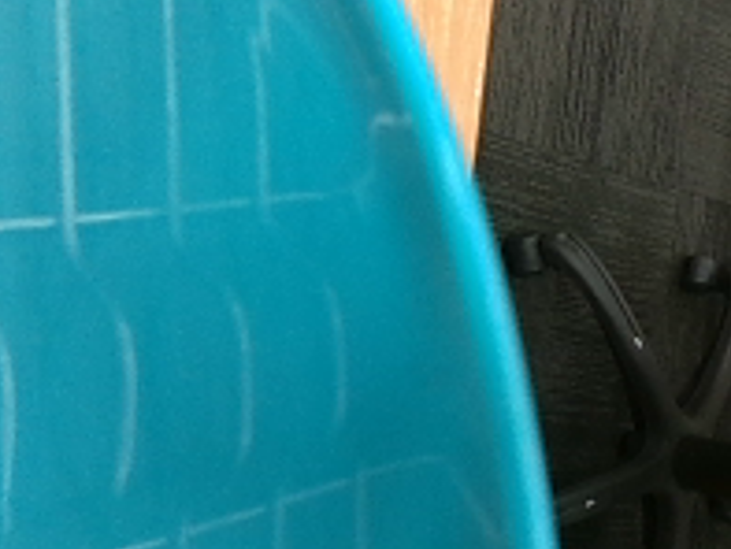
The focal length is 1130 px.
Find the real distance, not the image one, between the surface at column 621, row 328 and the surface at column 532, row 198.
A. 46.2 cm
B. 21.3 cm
B

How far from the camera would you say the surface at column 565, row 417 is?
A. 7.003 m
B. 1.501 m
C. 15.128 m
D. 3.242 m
B

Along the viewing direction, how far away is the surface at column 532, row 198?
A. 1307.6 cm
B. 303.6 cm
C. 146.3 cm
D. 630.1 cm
C

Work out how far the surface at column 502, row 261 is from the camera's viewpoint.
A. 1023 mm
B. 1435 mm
B

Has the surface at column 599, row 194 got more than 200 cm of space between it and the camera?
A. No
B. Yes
A

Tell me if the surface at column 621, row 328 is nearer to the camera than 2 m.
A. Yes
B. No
A

